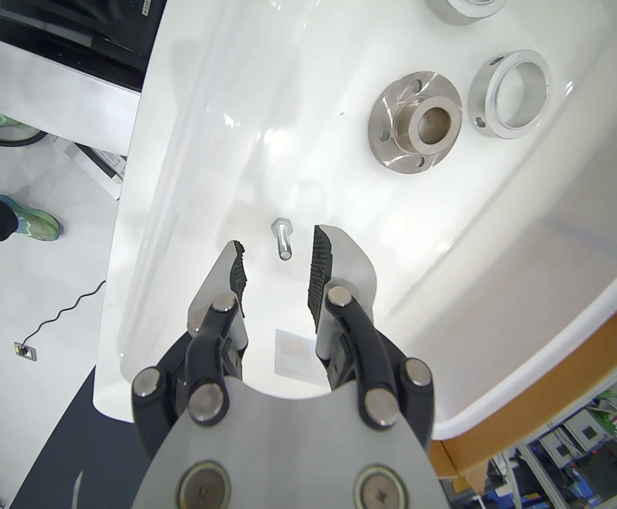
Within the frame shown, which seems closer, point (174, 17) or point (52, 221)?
point (174, 17)

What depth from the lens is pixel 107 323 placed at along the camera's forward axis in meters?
0.200

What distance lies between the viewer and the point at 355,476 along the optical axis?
4.5cm

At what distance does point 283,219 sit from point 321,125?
65mm

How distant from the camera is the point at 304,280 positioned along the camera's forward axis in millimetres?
193

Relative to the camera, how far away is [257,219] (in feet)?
0.541

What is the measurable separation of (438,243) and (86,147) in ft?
2.830

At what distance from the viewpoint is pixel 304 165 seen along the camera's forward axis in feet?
0.490

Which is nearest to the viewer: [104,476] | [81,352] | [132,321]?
[132,321]

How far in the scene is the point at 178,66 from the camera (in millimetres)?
119

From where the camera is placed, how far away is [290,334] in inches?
8.74

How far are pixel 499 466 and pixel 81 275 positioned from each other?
3.465m

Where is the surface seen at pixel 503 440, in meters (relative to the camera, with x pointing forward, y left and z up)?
(0.278, -0.279, -0.266)

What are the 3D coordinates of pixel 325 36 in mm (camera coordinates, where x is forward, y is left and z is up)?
(118, -15, 109)

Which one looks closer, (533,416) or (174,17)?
(174,17)

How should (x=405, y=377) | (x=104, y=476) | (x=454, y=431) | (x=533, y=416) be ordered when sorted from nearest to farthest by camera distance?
(x=405, y=377)
(x=454, y=431)
(x=533, y=416)
(x=104, y=476)

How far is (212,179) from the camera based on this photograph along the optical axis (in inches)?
5.87

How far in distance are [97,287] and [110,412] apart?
90.0 cm

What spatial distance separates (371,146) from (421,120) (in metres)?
0.030

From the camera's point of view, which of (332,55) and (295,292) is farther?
(295,292)

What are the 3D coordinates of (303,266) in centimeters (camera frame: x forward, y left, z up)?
(18.7, -0.4, -1.8)

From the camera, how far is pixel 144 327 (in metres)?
0.206

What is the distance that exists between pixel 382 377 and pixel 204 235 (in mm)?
145
